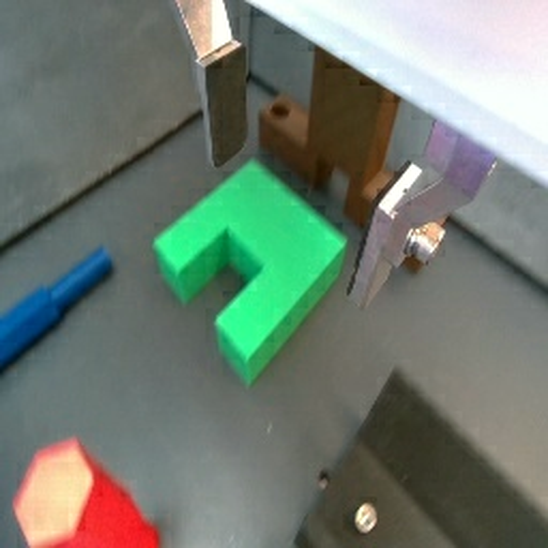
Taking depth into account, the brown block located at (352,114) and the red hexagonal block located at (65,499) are 23.5 cm apart.
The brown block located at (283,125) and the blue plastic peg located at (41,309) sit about 22.4 cm from each other.
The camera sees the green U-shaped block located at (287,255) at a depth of 23.8 cm.
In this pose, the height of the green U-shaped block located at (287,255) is 3.0 cm.
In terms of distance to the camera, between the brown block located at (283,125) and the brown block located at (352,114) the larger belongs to the brown block located at (283,125).
